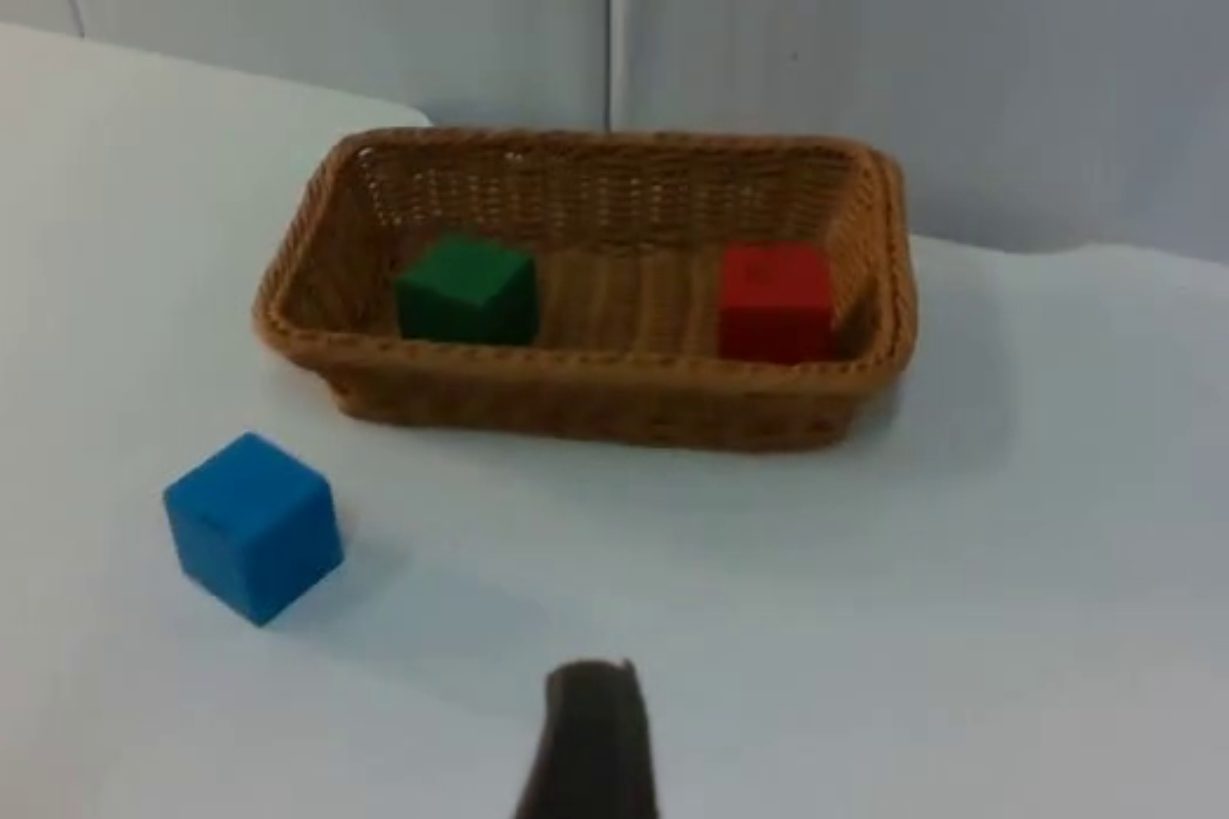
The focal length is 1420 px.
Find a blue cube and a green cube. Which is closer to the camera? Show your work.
Blue cube: at (252, 515), depth ≈ 57.1 cm
Green cube: at (470, 292), depth ≈ 65.5 cm
Comparison: 57.1 < 65.5
Closer to the camera: blue cube
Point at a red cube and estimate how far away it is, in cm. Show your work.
Location: (777, 287)
Opposite edges: (721, 303), (831, 303)
Apparent span = 831 - 721 = 110 px
True span ≈ 4.8 cm
Distance = focal length * true span / apparent span = 1420 * 4.8 / 110 = 62.0 cm
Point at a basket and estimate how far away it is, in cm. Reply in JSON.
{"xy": [627, 217], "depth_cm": 75.7}
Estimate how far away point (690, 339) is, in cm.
70.1
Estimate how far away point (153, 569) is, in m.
0.618
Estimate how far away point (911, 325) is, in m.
0.614
